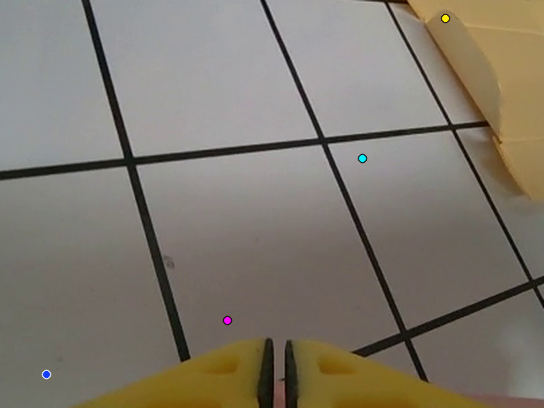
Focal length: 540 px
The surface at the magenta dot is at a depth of 8.2 in.
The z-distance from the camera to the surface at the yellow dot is 12.9 in.
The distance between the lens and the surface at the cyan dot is 10.9 in.
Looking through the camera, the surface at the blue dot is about 6.8 in away.
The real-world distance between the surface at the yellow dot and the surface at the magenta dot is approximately 9.3 in.
